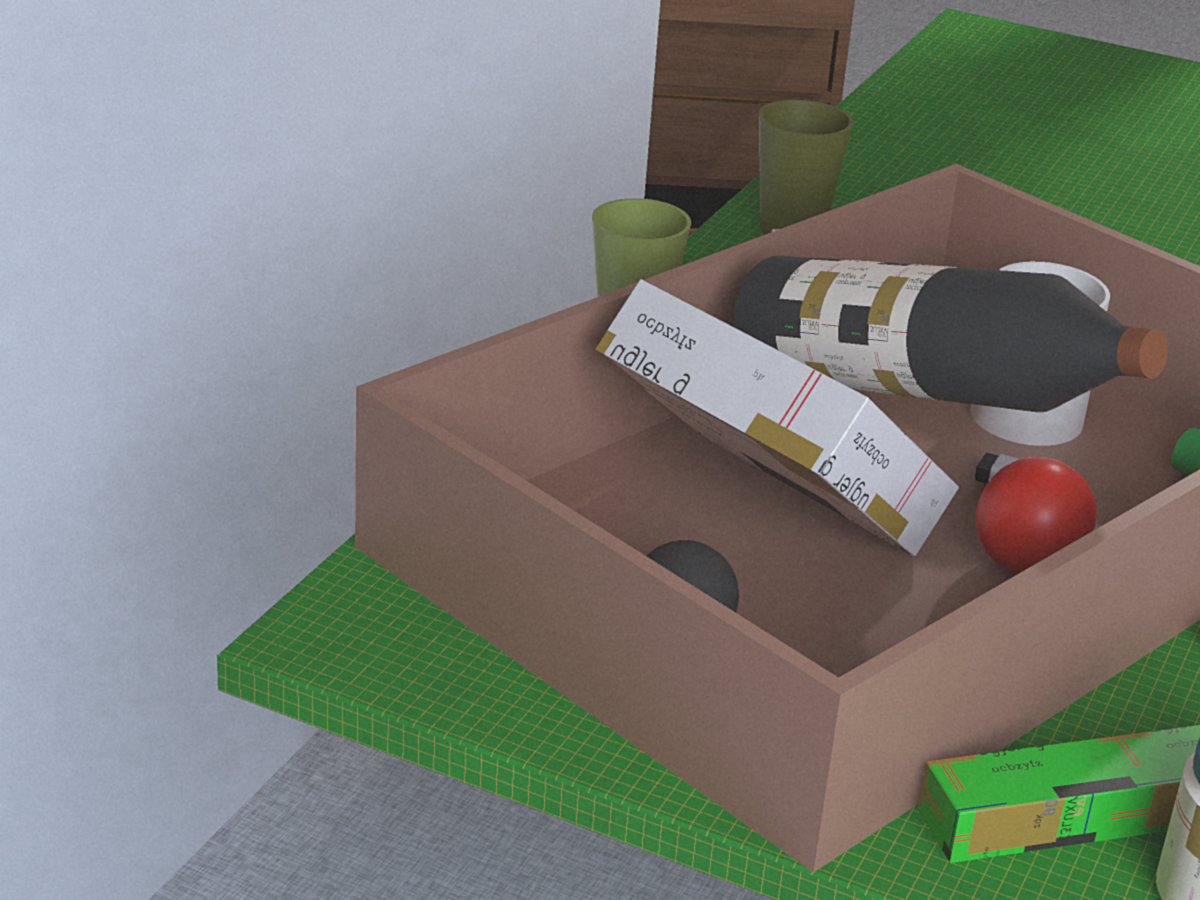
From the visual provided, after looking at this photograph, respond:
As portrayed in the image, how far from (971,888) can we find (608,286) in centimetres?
63.9

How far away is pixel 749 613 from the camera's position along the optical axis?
1353 mm

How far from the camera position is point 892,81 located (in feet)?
7.170

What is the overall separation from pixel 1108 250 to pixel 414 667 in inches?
25.65

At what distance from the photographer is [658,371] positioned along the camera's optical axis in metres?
1.382

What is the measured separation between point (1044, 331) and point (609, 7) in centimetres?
122.3

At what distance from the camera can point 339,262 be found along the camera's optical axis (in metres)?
2.022

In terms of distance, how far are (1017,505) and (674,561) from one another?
238mm

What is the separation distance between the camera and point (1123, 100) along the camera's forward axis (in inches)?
85.89

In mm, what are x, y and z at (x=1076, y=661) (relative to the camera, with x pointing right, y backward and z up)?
(284, -1278, -126)

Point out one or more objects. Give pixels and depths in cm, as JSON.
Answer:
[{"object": "bottle", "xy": [943, 330], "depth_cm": 135.7}]

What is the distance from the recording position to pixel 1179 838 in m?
1.121

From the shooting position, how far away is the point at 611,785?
1205 mm

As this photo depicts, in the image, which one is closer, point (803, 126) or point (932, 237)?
point (932, 237)

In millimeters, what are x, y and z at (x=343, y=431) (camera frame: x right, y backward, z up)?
(-255, -2126, 18)

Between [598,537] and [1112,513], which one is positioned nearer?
[598,537]

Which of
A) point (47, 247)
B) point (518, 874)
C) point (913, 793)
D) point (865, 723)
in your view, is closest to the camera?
point (865, 723)

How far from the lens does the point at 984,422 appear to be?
5.160 feet
